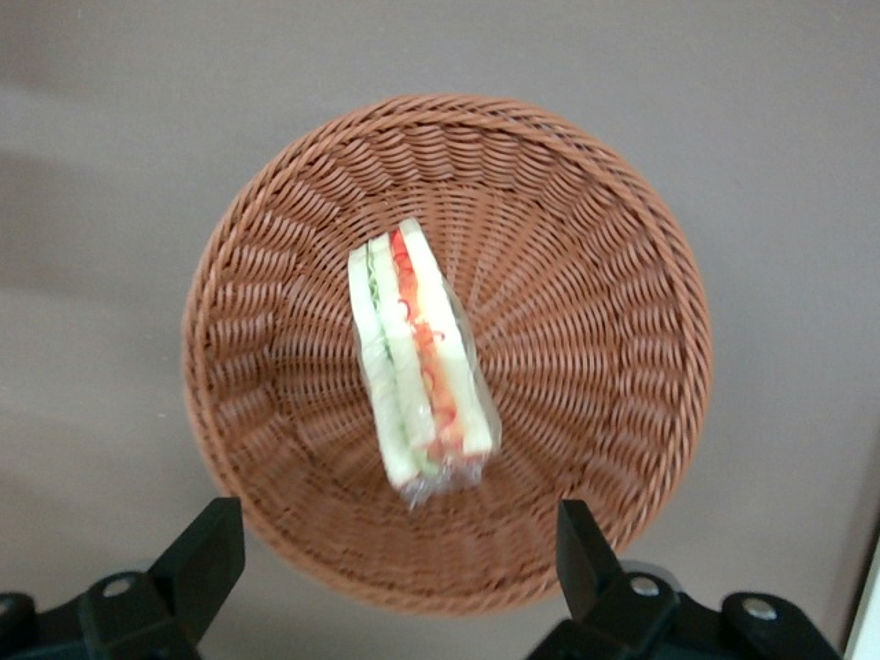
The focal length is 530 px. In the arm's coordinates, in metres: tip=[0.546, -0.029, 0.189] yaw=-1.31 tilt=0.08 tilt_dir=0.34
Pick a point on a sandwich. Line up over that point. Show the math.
Sandwich: pixel (417, 358)
Where the gripper would land: (415, 449)
Offset right in the picture ≈ 0.000 m
Offset up in the picture ≈ 0.036 m
Picture right, in the arm's axes = (cos(yaw), sin(yaw)) = (cos(-1.31), sin(-1.31)) = (0.258, -0.966)
Picture up, in the arm's axes = (-sin(yaw), cos(yaw)) = (0.966, 0.258)
Move = offset right × picture right + offset up × picture up = 0.000 × (0.258, -0.966) + 0.036 × (0.966, 0.258) = (0.035, 0.009) m
Target = tip + move = (0.546, -0.029) + (0.035, 0.009) = (0.581, -0.020) m
Length of the move = √(0.035² + 0.009²) = 0.036 m
Lined up already (within 0.02 m)? 0.036 ≥ 0.02, so no
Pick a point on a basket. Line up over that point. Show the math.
Basket: pixel (605, 248)
Where the gripper would land: (415, 449)
Offset right in the picture ≈ 0.108 m
Offset up in the picture ≈ 0.091 m
Picture right, in the arm's axes = (cos(yaw), sin(yaw)) = (cos(-1.31), sin(-1.31)) = (0.258, -0.966)
Picture up, in the arm's axes = (-sin(yaw), cos(yaw)) = (0.966, 0.258)
Move = offset right × picture right + offset up × picture up = 0.108 × (0.258, -0.966) + 0.091 × (0.966, 0.258) = (0.116, -0.081) m
Target = tip + move = (0.546, -0.029) + (0.116, -0.081) = (0.662, -0.110) m
Length of the move = √(0.116² + (-0.081)²) = 0.141 m
Lined up already (within 0.02 m)? 0.141 ≥ 0.02, so no
